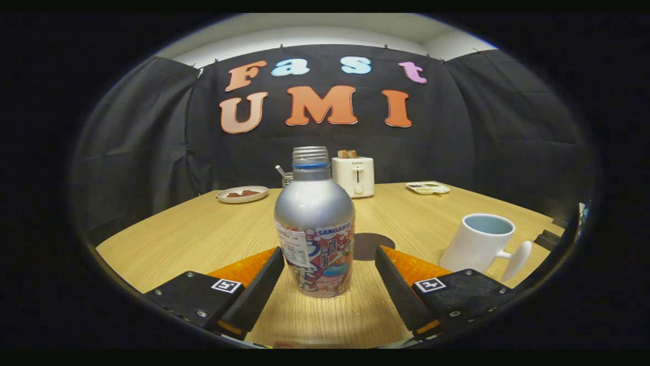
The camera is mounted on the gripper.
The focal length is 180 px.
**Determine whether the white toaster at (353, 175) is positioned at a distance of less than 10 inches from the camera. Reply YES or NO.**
NO

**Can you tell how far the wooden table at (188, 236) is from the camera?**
Close to 11.6 inches.

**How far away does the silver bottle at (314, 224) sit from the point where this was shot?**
About 4.9 inches.

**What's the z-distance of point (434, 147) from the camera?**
Its depth is about 31.4 inches.

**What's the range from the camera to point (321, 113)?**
It's roughly 31.3 inches from the lens.

